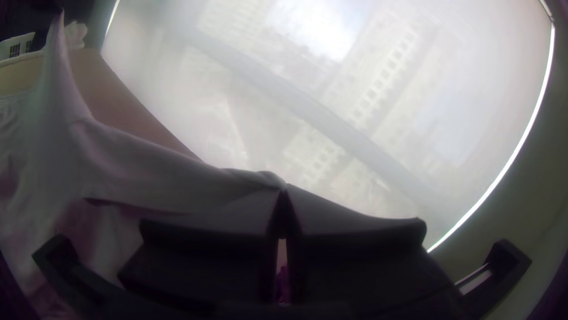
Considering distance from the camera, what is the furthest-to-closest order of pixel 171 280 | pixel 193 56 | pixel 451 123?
pixel 193 56, pixel 451 123, pixel 171 280

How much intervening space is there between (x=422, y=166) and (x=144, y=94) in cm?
108.1

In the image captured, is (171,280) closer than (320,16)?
Yes

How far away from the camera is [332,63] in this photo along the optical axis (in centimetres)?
50.6

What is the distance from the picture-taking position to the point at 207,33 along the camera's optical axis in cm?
58.1

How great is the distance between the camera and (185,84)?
2.146ft

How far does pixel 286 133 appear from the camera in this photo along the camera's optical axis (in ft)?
1.95

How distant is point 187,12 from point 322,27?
18.94 inches

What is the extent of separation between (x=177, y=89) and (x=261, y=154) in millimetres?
400

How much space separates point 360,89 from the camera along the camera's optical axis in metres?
0.50

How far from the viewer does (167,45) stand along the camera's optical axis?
2.073ft

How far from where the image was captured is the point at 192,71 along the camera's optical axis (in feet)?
2.08

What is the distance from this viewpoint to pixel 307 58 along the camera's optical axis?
1.717ft

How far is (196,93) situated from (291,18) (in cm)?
39.9

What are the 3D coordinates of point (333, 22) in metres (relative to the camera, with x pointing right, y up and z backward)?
(0.130, 0.303, -0.473)

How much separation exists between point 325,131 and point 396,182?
267 millimetres

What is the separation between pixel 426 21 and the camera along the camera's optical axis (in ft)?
1.26

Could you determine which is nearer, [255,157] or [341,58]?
[341,58]

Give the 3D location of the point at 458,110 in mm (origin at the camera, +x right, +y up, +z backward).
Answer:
(488, 72, -410)

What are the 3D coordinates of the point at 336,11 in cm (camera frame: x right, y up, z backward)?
(13.9, 33.4, -46.1)

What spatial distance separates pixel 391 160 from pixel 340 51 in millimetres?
331

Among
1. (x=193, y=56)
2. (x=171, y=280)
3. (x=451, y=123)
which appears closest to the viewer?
(x=171, y=280)
